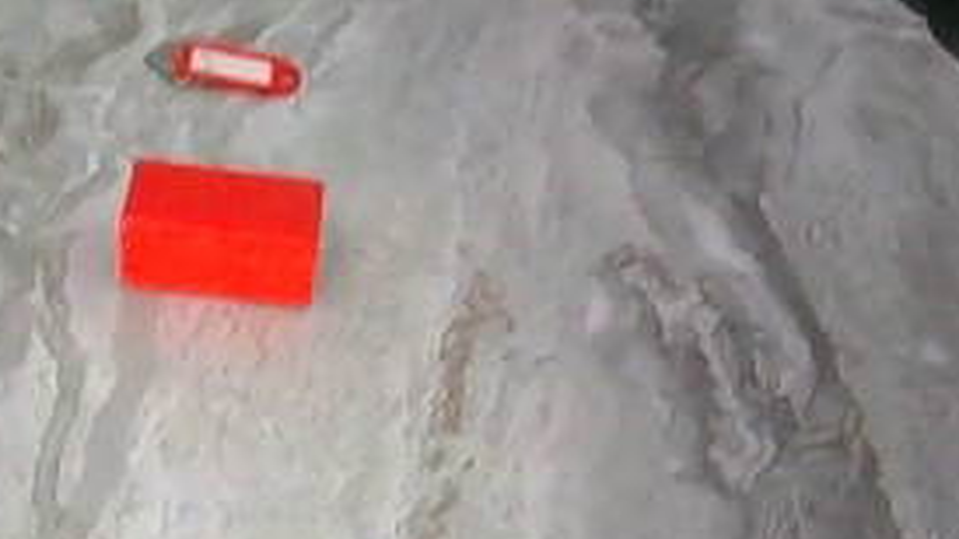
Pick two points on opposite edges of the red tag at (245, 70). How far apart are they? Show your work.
Real size ≈ 4.9 cm
Edge pixels: (170, 58), (301, 80)
Size in the image = √((301 - 170)² + (80 - 58)²) = 133 px
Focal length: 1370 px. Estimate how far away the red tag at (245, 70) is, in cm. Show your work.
Distance from the camera = focal length · real size / size in the image = 1370 · 4.9 / 133 = 50.5 cm
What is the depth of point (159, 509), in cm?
37.3
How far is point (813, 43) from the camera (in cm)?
58.5
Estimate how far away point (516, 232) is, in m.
0.47
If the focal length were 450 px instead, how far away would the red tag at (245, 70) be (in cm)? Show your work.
Distance from the camera = focal length · real size / size in the image = 450 · 4.9 / 133 = 16.6 cm
